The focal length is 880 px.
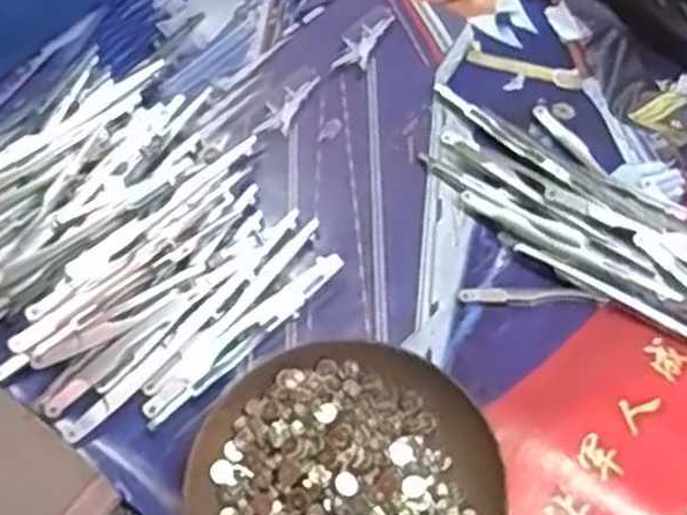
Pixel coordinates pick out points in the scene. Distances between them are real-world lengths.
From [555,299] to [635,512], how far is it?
0.094m

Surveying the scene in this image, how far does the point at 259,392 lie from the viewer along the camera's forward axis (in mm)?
343

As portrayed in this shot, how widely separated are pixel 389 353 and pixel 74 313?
4.99 inches

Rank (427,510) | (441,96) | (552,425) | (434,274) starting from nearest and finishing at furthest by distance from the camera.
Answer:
(427,510) < (552,425) < (434,274) < (441,96)

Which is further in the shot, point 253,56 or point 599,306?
point 253,56

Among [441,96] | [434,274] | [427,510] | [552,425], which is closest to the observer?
[427,510]

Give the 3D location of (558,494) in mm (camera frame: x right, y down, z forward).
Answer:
(83, 91, 336)

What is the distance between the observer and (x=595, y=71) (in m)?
0.445

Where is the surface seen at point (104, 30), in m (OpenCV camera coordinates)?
(-0.122, -0.116, 0.452)

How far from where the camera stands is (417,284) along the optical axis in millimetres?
383

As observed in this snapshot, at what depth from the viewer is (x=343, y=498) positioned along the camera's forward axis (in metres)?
0.322

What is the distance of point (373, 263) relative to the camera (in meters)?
0.387

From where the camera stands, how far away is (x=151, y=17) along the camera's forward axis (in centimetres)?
45.9

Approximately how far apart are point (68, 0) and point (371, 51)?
0.158 m

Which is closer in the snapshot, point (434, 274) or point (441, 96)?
point (434, 274)

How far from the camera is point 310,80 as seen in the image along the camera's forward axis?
43.8cm

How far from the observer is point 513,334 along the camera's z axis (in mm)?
371

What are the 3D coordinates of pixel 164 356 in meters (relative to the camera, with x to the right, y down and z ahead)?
(-0.072, 0.040, 0.356)

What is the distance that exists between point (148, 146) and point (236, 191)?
46 millimetres

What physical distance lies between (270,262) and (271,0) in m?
0.162

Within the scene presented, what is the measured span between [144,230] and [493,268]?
0.151m

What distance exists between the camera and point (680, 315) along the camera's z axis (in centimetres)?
36.8

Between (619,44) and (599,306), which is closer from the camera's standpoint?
(599,306)
